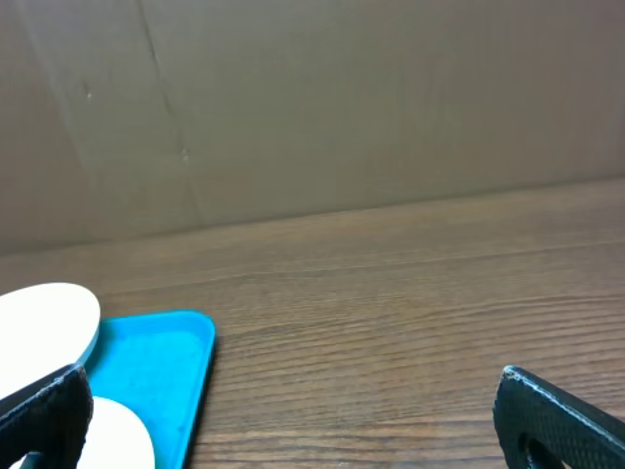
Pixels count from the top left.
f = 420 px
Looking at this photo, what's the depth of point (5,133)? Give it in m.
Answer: about 0.56 meters
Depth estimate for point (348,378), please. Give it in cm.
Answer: about 34 centimeters
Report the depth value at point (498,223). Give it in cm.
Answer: about 53 centimeters
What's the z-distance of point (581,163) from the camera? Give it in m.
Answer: about 0.59 meters
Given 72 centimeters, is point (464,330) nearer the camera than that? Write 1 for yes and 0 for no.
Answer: 1
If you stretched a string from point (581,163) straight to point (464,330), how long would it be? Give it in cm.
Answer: about 37 centimeters
